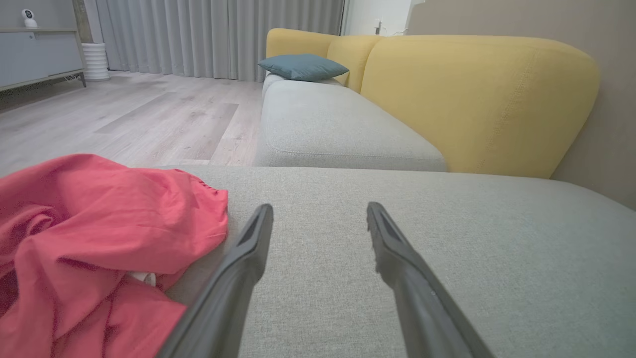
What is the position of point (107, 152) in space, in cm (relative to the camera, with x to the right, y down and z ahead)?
(-105.4, -18.7, 117.9)

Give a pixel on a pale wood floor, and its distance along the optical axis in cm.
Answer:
(149, 114), 173.0 cm

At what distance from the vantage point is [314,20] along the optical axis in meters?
3.184

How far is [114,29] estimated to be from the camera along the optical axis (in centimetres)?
284.5

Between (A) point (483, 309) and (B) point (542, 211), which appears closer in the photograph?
(A) point (483, 309)

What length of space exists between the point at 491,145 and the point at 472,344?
761 millimetres

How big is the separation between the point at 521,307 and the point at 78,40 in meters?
3.331

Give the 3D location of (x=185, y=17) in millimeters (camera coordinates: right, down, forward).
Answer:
(-1648, -2135, 2916)

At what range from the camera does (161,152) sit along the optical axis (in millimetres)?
1243

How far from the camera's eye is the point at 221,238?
227mm

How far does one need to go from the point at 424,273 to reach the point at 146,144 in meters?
1.590

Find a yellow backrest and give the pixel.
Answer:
[472,99]

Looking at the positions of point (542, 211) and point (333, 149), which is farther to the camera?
point (333, 149)

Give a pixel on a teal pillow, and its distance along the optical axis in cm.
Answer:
(302, 66), 157.8 cm

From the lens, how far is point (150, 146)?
1288mm

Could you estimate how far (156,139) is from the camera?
136.3 centimetres

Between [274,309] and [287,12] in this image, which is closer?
[274,309]

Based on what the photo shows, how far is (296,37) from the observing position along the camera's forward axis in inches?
98.81

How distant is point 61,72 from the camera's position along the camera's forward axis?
1.911 metres

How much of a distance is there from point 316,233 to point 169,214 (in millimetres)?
158
